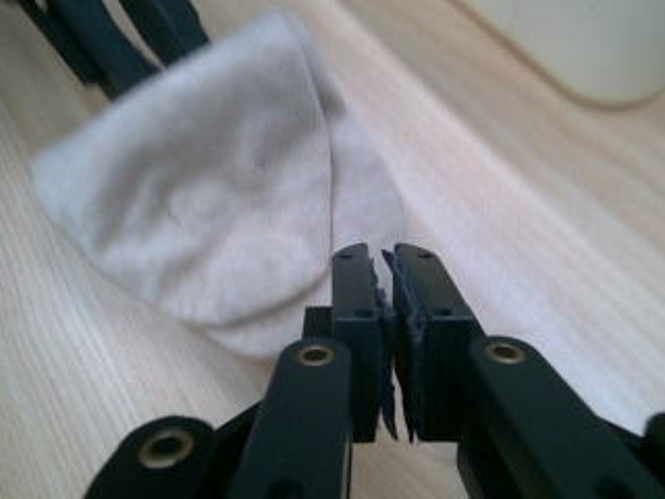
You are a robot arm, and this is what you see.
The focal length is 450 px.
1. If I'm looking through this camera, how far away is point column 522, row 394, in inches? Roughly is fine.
about 2 in
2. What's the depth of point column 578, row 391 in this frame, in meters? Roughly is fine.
about 0.13 m
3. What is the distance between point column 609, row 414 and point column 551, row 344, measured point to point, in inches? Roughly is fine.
about 1 in
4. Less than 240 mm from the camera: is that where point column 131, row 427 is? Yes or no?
yes
